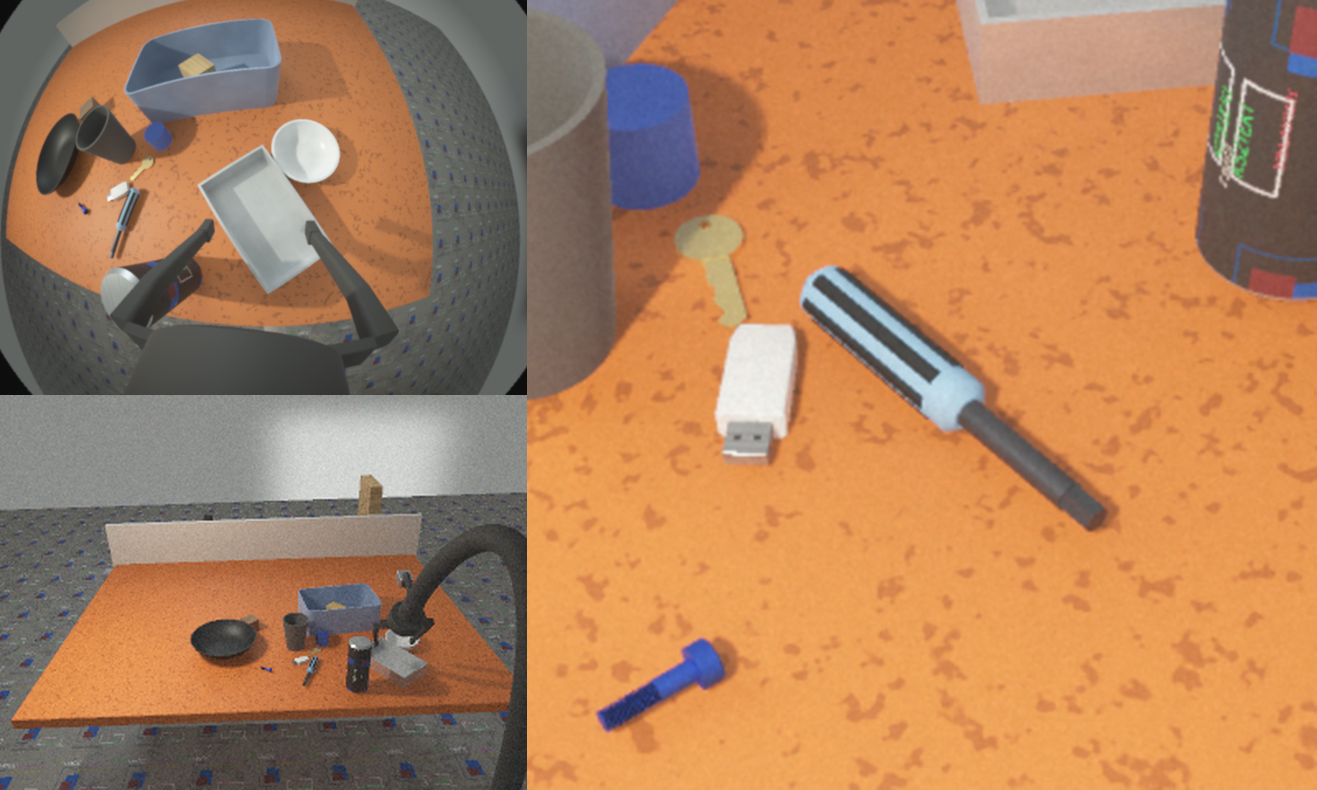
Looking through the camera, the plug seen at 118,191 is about 242 millimeters away.
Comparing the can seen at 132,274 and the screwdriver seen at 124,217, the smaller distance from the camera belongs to the can.
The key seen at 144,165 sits 256 millimeters from the camera.
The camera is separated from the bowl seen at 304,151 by 260 millimeters.
